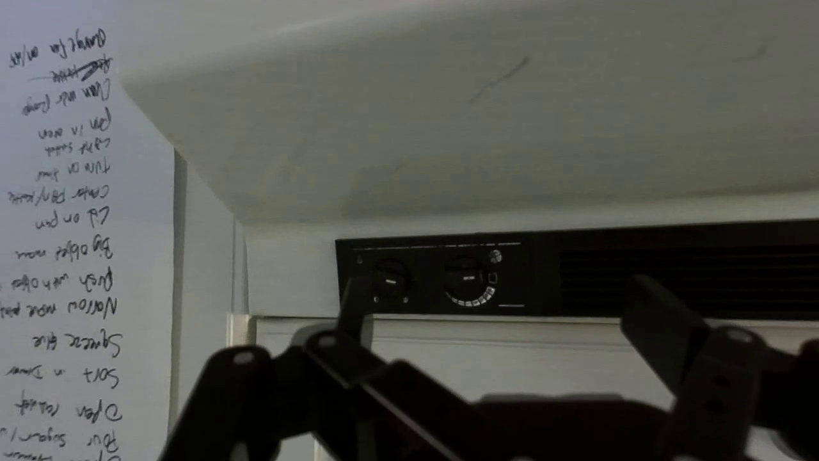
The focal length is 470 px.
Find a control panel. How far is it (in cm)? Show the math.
Pixel: (430, 276)
Edges: (339, 277), (534, 274)
Apparent size = √((534 - 339)² + (277 - 274)²) = 195 px
Actual size ≈ 12.9 cm
Distance = focal length · actual size / apparent size = 470 · 12.9 / 195 = 31.1 cm
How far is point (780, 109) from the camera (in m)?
0.178
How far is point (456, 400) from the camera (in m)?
0.087
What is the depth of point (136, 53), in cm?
40.1
